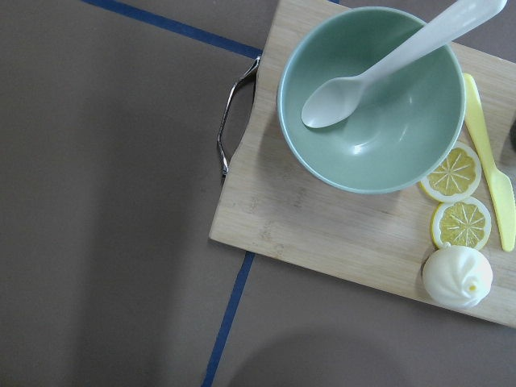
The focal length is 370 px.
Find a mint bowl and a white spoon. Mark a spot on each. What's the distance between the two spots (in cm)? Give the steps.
Mint bowl: pixel (370, 121), depth ≈ 32.6 cm
White spoon: pixel (339, 100), depth ≈ 30.7 cm
Gap across the image ≈ 3.4 cm
Depth gap = 32.6 - 30.7 = 1.9 cm
Straight-line distance = √(gap across the image² + depth gap²) = √(3.4² + 1.9²) = 3.9 cm
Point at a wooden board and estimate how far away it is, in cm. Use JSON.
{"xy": [306, 226], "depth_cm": 35.2}
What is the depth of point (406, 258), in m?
0.36
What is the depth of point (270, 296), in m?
0.36
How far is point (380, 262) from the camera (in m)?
0.36
